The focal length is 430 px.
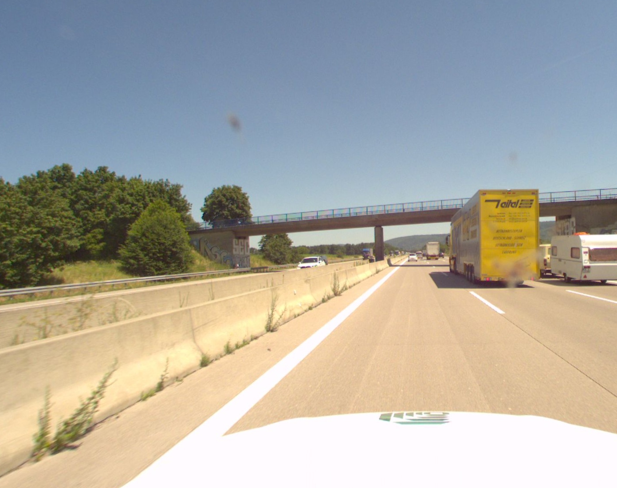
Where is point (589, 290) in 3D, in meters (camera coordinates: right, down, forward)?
(10.50, 1.72, 14.20)

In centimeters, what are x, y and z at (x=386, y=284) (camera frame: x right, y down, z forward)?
(386, 192, 2045)

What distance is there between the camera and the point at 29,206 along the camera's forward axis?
120ft

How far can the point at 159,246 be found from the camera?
156 feet

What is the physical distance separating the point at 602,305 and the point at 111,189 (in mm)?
68861

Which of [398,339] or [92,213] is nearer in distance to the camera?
[398,339]

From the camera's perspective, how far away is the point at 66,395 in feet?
14.3

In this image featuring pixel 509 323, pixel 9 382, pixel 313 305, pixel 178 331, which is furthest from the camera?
pixel 313 305

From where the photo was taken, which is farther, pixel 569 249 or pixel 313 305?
pixel 569 249

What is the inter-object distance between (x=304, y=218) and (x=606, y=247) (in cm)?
5100

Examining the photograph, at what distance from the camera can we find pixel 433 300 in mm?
13156

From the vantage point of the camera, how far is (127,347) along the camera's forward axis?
211 inches

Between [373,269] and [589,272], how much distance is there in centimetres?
1790

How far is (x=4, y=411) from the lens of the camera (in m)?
3.89

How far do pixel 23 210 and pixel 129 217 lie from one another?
27194 millimetres

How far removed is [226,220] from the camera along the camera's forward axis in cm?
6475

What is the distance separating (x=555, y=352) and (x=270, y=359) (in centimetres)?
417

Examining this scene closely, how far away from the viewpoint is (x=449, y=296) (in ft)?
45.4

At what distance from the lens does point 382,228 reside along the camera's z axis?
53923 mm

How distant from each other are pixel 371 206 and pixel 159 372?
4736 centimetres

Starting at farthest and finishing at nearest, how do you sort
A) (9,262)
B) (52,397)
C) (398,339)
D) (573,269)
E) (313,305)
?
(9,262), (573,269), (313,305), (398,339), (52,397)

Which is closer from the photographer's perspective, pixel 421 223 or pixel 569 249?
pixel 569 249

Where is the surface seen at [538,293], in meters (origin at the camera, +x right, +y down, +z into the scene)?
(8.14, 1.73, 13.83)
